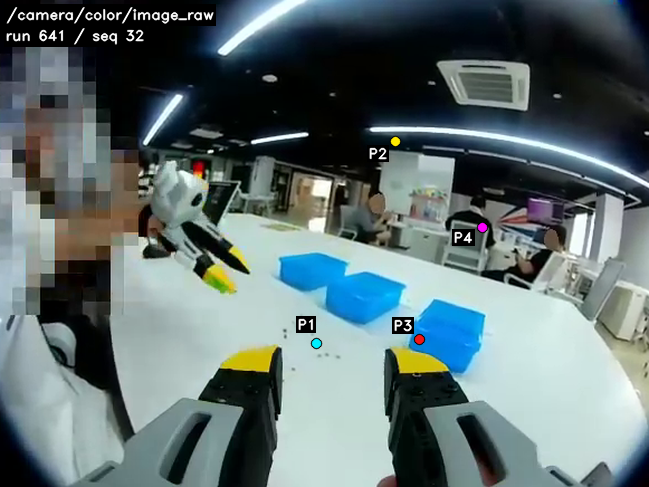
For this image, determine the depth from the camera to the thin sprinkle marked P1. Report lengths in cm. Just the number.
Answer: 33.4
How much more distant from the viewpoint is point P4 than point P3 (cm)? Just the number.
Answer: 152.5
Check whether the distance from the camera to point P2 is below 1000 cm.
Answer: Yes
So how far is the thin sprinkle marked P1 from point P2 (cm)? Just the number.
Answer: 444.8
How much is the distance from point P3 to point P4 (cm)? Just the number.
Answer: 203.0
